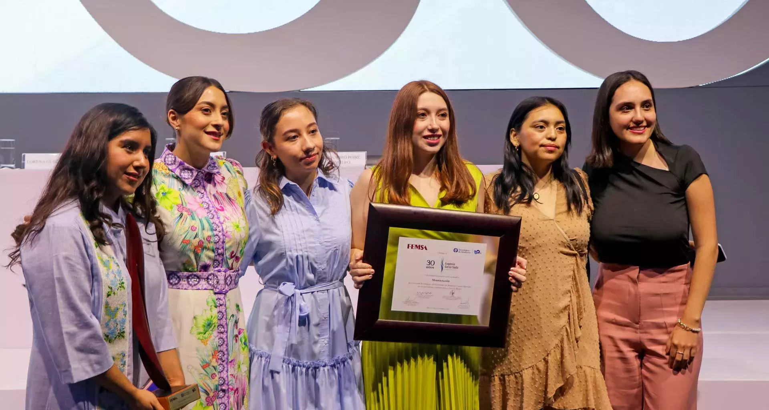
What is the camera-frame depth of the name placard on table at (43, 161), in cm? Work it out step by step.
Opposite edges: (21, 161), (56, 161)
Physical size parallel to the image plane ~ 20.4 cm
Size in pixels = 56 - 21 = 35 px
Focal length ~ 630 px
Distance = focal length * physical size / size in pixels = 630 * 20.4 / 35 = 367.2 cm
